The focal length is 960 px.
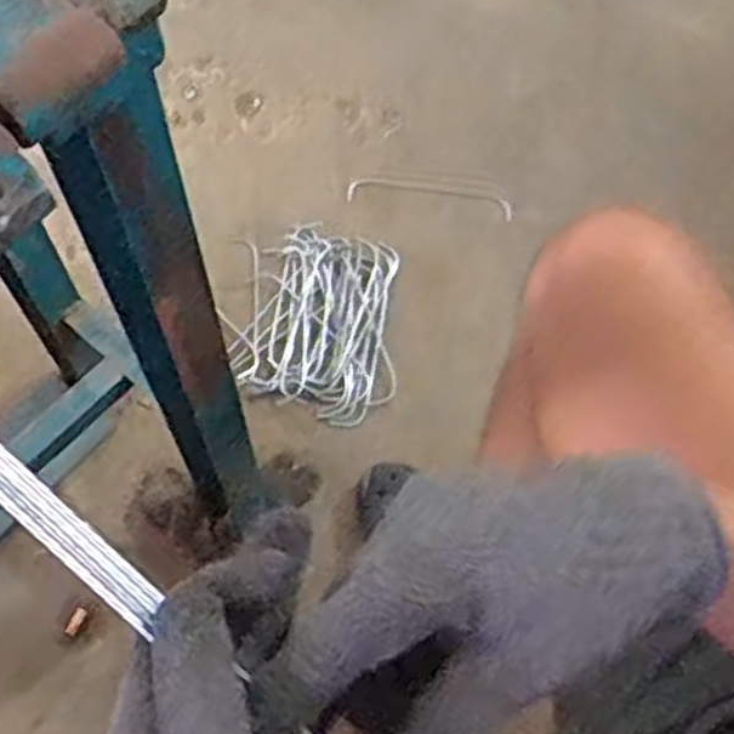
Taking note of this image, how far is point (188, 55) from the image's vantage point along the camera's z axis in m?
1.344

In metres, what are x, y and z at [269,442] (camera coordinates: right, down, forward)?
(-0.109, 0.083, 1.070)

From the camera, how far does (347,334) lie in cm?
111.3

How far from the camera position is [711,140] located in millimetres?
1699

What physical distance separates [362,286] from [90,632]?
1.603 ft

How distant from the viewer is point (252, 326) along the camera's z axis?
108.9 centimetres

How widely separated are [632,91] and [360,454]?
965mm

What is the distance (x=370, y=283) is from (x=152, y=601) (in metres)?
0.851

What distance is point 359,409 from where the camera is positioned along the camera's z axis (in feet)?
3.555

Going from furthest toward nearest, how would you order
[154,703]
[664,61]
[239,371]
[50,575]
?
1. [664,61]
2. [239,371]
3. [50,575]
4. [154,703]

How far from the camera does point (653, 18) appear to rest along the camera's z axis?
5.029 feet

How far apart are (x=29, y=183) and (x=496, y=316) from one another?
103.1 cm

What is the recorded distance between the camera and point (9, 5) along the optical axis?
32.8 cm

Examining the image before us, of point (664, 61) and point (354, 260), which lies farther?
point (664, 61)

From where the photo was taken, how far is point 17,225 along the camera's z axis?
11.22 inches

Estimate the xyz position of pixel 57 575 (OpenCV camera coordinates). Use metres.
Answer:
(-0.311, 0.209, 0.960)

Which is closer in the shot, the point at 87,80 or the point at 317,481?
the point at 87,80

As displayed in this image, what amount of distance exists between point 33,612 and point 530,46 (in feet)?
4.089

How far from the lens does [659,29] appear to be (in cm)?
154.6

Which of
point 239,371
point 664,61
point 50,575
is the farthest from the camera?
point 664,61

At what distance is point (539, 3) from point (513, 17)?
0.155 feet

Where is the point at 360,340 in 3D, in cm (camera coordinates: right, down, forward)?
(-0.8, -3.1, 111.9)

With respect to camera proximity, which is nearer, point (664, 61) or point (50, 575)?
point (50, 575)
